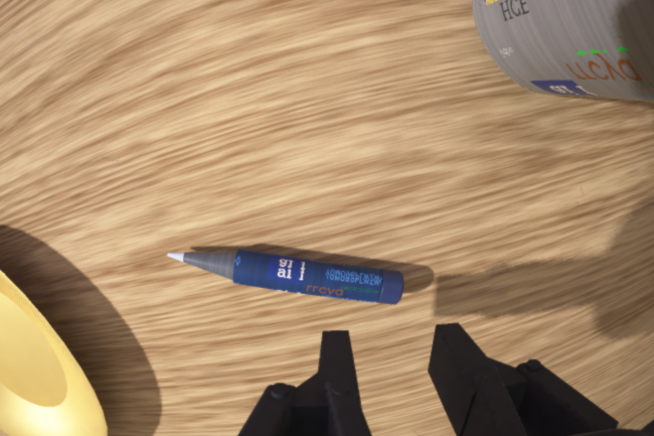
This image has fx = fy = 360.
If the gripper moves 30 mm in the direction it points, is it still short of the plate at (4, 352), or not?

Yes.

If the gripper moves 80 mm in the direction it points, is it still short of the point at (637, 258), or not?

No.

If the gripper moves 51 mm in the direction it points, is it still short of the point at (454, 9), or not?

No.

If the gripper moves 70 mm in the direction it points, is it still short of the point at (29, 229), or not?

No.

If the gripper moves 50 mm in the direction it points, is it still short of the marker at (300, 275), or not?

No.

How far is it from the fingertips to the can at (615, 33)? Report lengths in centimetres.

That's about 11.4 cm.

